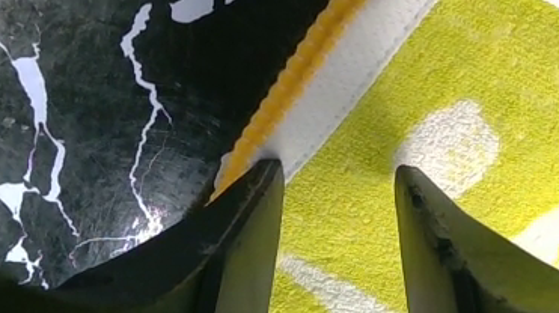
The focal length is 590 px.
Euclidean distance to the whole yellow towel at x=463, y=62 from fingertips: 4 cm
